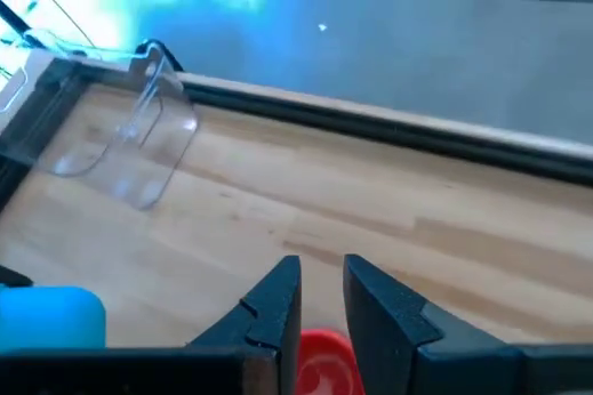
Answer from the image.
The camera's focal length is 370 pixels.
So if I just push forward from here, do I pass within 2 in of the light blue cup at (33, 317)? no
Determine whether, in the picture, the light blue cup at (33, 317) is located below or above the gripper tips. below
